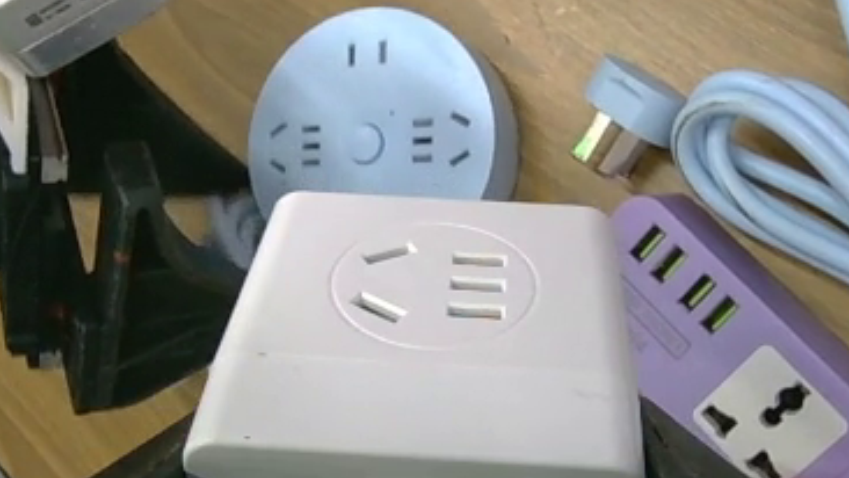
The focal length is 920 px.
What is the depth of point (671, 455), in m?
0.115
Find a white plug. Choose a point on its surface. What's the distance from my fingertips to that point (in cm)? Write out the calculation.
Where the fingertips would meet: at (424, 420), depth ≈ 14.9 cm
White plug: at (414, 451), depth ≈ 11.3 cm
Forward = object depth - fingertip depth = 11.3 - 14.9 = -3.6 cm
Right of the fingertips ≈ 0.0 cm
Down from the fingertips ≈ -0.1 cm
Straight-line distance = √(forward² + right² + down²) = √((-3.6)² + 0.0² + (-0.1)²) = 3.6 cm
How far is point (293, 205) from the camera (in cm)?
15.2
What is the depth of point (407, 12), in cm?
32.9
